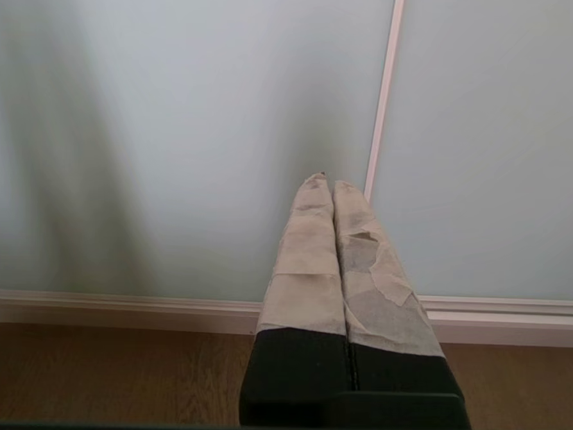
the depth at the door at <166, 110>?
Approximately 65.2 cm.
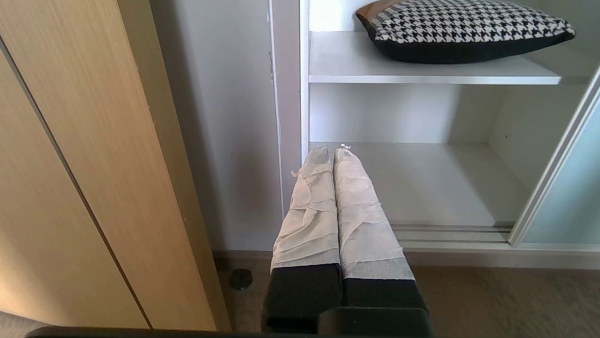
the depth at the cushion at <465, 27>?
Approximately 69.4 cm.
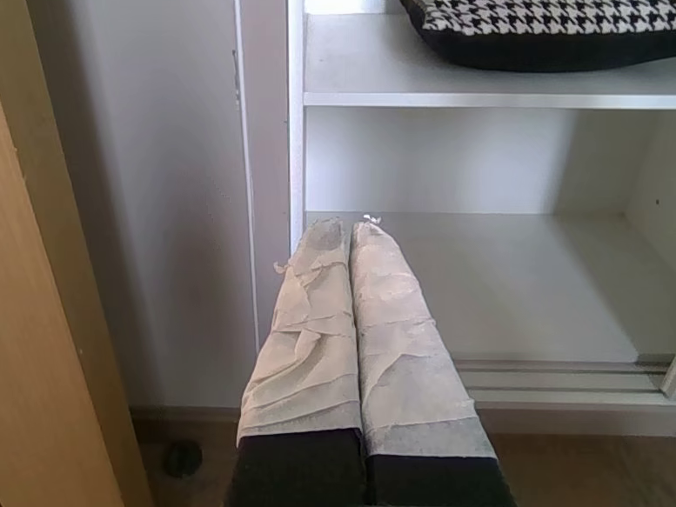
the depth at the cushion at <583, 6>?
Approximately 72.9 cm.
